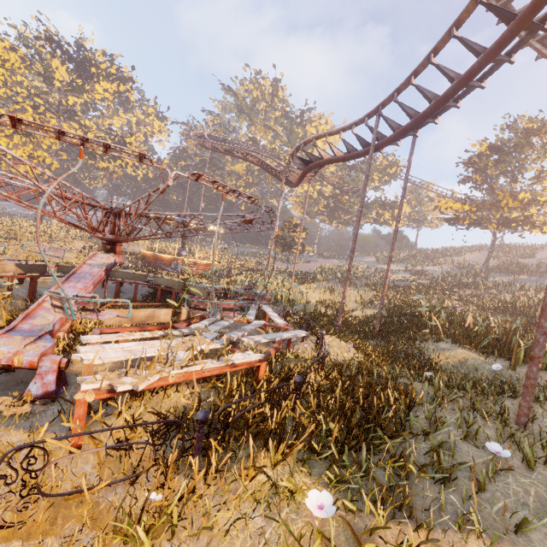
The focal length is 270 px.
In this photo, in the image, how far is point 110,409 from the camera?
166 inches

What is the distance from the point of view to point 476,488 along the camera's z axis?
3.12 meters

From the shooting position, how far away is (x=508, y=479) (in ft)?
11.3

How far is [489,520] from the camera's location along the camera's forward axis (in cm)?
292

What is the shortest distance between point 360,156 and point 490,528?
13619 mm

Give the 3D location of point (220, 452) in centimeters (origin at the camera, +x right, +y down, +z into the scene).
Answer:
(-69, 230, 351)

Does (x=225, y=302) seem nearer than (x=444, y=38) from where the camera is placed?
Yes

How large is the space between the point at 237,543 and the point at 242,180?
63741 millimetres

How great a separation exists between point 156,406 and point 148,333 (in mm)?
1755

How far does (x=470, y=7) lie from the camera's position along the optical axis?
773cm

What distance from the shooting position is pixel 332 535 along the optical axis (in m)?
2.35

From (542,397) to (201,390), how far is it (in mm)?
6773

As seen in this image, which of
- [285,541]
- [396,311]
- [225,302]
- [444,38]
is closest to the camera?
[285,541]

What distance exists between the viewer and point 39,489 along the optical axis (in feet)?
8.33

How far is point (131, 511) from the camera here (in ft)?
8.41

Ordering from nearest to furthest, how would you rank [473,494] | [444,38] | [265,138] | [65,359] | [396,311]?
[473,494], [65,359], [444,38], [396,311], [265,138]

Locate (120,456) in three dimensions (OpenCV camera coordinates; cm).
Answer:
(-180, 217, 323)

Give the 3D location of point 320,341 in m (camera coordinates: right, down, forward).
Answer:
(1.46, 2.14, 8.60)

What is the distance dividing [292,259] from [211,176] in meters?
30.2

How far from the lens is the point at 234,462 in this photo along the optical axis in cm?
344

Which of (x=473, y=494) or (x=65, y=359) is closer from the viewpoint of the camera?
(x=473, y=494)

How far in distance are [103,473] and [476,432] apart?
5100mm

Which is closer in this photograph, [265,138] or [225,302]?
[225,302]
